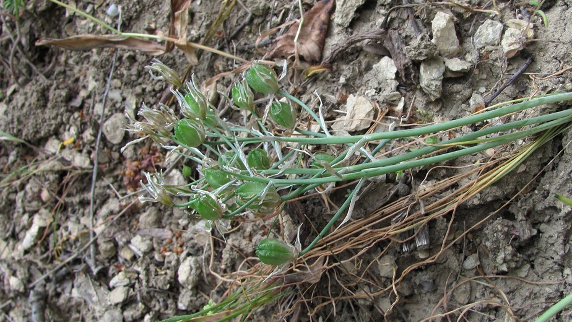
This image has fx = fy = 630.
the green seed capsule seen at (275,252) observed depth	0.187 m
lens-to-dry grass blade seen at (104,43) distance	0.244 m
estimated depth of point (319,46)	0.219 m
